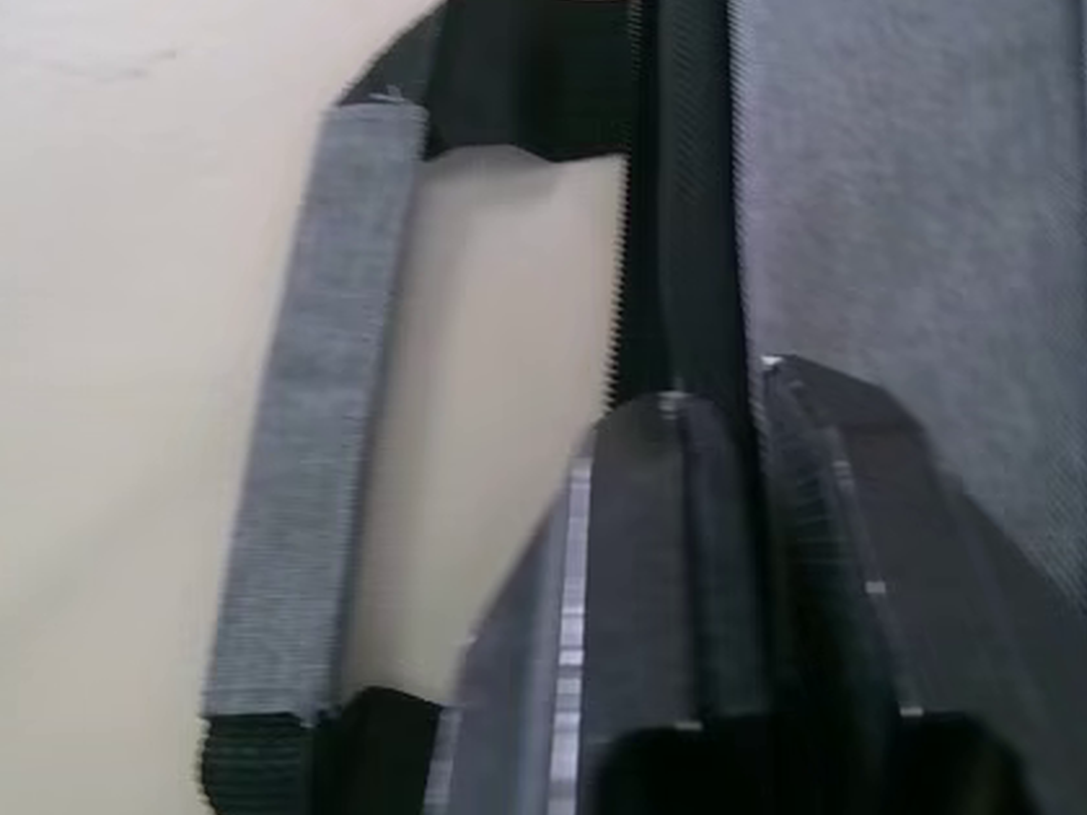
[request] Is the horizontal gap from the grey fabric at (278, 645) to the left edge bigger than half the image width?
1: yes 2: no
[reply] 2: no
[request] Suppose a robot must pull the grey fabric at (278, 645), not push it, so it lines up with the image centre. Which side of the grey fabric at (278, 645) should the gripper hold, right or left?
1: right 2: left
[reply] 1: right
